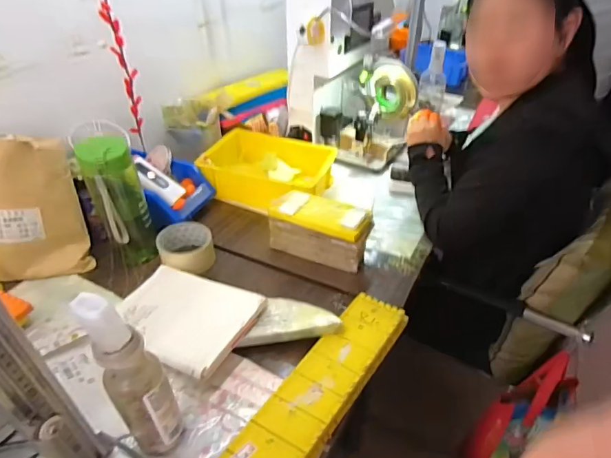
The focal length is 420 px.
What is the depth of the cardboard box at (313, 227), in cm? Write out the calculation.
Edge pixels: (267, 213), (366, 242)
Actual span ≈ 17.7 cm
Span in pixels = sqrt((366 - 267)^2 + (242 - 213)^2) = 103 px
Depth = focal length * actual span / span in pixels = 420 * 17.7 / 103 = 72.2 cm
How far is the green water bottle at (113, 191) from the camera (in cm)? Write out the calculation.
Edge pixels: (96, 132), (135, 264)
Actual span ≈ 20.8 cm
Span in pixels = sqrt((135 - 96)^2 + (264 - 132)^2) = 138 px
Depth = focal length * actual span / span in pixels = 420 * 20.8 / 138 = 63.3 cm
